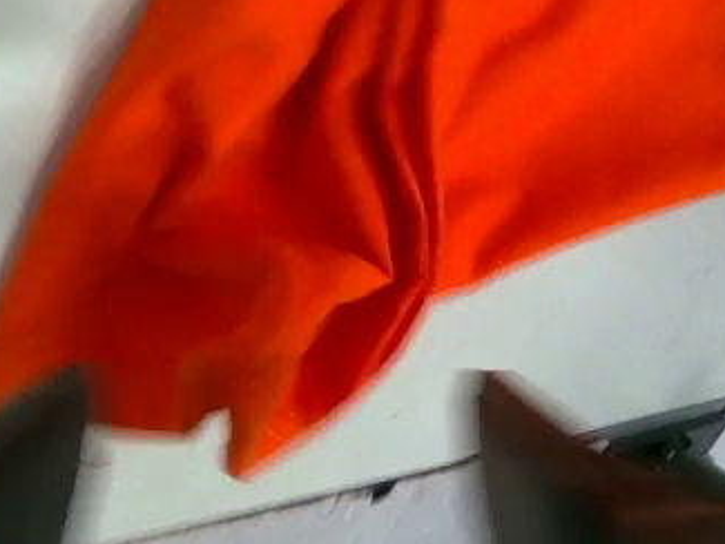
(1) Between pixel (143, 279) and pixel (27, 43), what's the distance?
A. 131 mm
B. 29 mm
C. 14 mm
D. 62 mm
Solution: D
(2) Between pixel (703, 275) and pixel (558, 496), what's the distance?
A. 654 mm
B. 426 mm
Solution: B
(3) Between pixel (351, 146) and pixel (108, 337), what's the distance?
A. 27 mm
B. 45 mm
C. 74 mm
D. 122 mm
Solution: C
